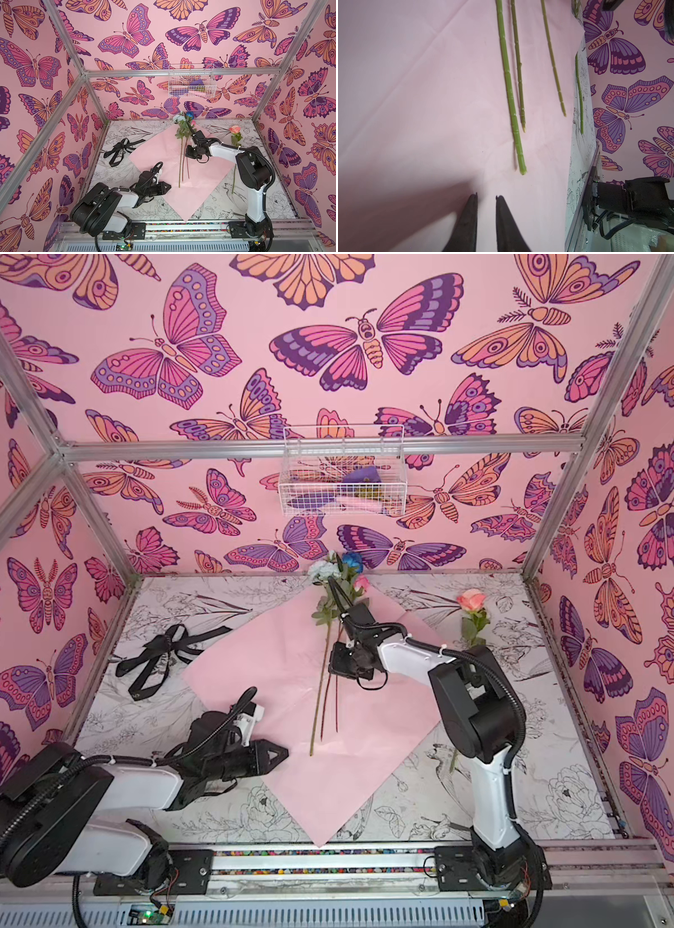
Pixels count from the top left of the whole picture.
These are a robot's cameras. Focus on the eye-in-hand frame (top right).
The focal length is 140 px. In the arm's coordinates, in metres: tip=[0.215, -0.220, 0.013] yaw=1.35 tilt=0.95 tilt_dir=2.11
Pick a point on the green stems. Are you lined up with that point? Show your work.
Green stems: pixel (506, 72)
Spot straight below the gripper: (478, 202)
Offset right in the image ≈ 0.030 m
Offset up in the image ≈ 0.097 m
Image right, in the arm's axes = (cos(yaw), sin(yaw)) = (cos(1.35), sin(1.35)) = (0.219, 0.976)
Image up, in the arm's axes = (-sin(yaw), cos(yaw)) = (-0.976, 0.219)
Move = offset right * image right + offset up * image up = 0.030 * (0.219, 0.976) + 0.097 * (-0.976, 0.219) = (-0.088, 0.051) m
Target = tip + move = (0.215, -0.220) + (-0.088, 0.051) = (0.127, -0.169) m
Length of the move = sqrt((-0.088)^2 + 0.051^2) = 0.102 m
Lined up (within 0.02 m)? 0.102 >= 0.02, so no
